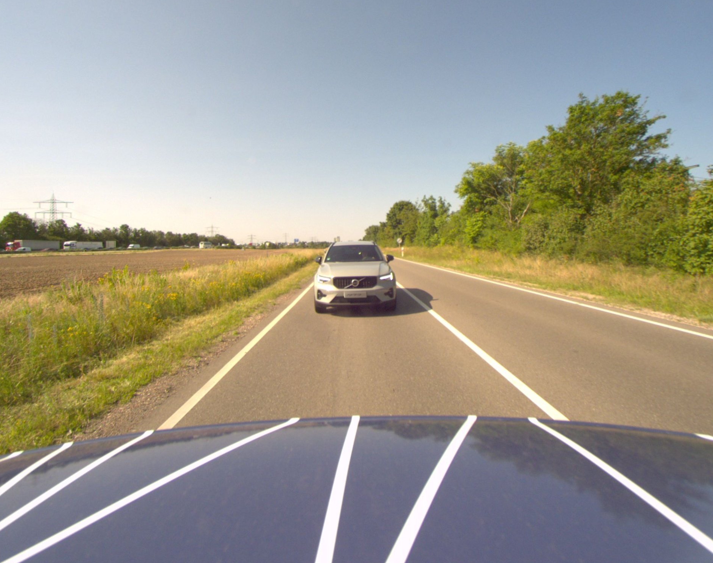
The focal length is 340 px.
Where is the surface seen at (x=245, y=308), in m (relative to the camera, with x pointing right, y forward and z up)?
(-3.12, 9.85, -0.72)

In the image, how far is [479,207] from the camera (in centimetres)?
2538

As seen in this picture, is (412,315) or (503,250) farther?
(503,250)

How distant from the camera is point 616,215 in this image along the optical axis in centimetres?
1314

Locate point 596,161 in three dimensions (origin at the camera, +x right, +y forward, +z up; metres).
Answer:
(11.16, 15.49, 5.61)

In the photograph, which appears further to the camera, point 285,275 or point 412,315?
point 285,275

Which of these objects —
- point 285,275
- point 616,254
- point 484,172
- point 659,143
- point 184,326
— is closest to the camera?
point 184,326

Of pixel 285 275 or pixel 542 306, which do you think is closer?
pixel 542 306

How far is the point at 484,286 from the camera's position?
12.5 meters

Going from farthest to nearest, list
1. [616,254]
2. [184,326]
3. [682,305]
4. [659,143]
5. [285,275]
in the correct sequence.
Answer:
[285,275]
[659,143]
[616,254]
[682,305]
[184,326]

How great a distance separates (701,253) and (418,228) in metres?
39.1

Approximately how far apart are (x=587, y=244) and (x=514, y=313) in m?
8.62

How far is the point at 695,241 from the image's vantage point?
9393 mm

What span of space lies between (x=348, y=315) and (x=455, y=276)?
935cm

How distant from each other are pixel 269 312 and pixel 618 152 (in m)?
14.8

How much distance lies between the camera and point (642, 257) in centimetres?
1076

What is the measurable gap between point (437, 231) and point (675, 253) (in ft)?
98.0

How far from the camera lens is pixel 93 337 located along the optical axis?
5754mm

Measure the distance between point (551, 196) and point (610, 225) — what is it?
3.54m

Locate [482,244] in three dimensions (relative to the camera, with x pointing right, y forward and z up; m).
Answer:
(8.70, 23.50, 2.62)

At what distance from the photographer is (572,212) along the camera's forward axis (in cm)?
1533

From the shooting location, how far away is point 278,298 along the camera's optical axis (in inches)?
437

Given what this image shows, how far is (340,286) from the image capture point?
23.6ft
